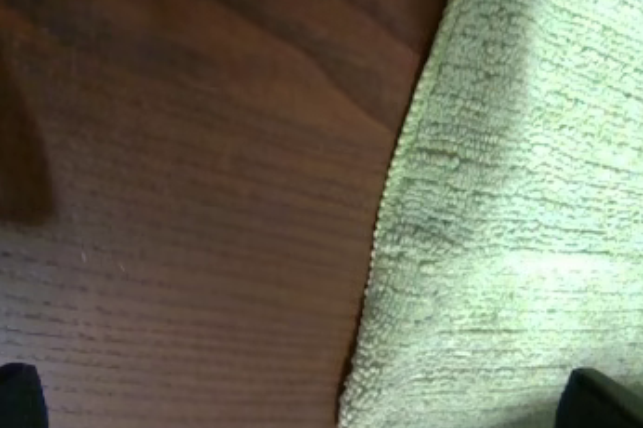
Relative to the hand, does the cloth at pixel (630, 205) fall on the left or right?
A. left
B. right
B. right
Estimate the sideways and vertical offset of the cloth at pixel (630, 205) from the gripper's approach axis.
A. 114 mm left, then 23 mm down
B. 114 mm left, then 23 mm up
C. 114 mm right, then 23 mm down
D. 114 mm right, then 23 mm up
C. 114 mm right, then 23 mm down
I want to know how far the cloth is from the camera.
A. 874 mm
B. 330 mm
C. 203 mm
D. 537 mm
C. 203 mm
